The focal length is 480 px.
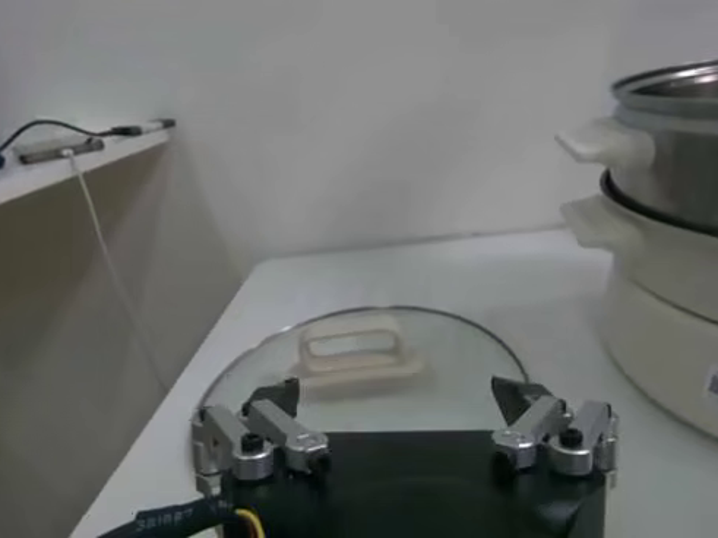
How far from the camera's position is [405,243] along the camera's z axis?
2.371 ft

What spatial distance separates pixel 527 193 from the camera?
0.676 meters

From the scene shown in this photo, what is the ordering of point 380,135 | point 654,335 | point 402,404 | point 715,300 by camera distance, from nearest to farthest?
1. point 715,300
2. point 654,335
3. point 402,404
4. point 380,135

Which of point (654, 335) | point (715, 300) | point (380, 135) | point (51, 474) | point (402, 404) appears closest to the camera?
point (715, 300)

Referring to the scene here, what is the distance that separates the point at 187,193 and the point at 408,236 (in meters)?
0.337

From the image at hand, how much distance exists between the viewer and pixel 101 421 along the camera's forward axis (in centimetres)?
92.8

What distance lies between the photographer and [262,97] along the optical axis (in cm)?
66.4

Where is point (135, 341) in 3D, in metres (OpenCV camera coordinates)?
(-0.391, 0.126, 0.844)

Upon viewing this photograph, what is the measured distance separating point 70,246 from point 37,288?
11.4 cm

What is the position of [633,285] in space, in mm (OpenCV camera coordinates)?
(196, 12, 339)

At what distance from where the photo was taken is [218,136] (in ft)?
2.267

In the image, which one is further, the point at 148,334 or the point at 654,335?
the point at 148,334

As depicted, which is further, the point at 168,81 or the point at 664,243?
the point at 168,81

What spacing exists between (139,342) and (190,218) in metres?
0.261

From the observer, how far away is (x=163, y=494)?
13.55 inches

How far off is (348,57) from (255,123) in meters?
0.157

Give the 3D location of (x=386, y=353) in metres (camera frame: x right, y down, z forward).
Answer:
(0.023, 0.069, 0.395)

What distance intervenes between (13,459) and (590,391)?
113.0 centimetres

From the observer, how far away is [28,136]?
0.553 m

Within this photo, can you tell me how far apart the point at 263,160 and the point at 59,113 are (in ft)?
1.000

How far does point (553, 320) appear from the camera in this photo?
1.557 ft

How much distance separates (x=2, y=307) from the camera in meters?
0.844
